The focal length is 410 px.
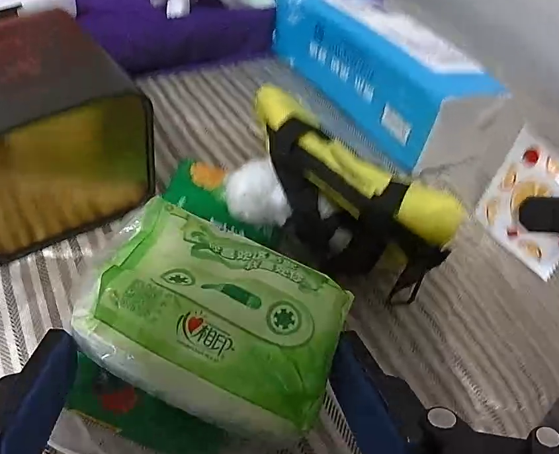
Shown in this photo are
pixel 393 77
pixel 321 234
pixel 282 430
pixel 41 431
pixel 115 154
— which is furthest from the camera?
pixel 393 77

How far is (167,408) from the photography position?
0.119 meters

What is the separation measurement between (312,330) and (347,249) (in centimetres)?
6.5

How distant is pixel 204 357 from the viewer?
0.317ft

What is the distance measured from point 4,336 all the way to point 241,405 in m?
0.098

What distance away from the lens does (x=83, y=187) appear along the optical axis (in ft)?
0.474

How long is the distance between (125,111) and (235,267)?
0.232 ft

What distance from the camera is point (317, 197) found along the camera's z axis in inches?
6.42

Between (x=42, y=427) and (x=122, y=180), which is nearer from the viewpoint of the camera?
(x=42, y=427)

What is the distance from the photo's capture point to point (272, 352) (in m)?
0.101

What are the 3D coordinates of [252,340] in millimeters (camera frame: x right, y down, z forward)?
(-6, 29, 102)

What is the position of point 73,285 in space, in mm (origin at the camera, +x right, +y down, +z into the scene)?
(-81, 23, 145)

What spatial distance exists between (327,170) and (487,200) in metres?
0.131

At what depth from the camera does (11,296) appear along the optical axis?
0.439ft

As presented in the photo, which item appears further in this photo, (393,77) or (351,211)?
(393,77)

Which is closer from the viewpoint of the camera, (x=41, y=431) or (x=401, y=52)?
(x=41, y=431)

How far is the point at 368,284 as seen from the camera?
0.177 m

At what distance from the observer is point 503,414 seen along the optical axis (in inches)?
5.82

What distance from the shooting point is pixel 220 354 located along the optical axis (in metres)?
0.098

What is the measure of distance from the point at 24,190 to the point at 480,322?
206 mm

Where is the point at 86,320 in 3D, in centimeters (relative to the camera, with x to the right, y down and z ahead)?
(-5.0, 2.5, 9.6)

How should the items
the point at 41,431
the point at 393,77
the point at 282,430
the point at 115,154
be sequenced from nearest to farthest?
the point at 41,431, the point at 282,430, the point at 115,154, the point at 393,77

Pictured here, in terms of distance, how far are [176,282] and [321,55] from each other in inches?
8.07
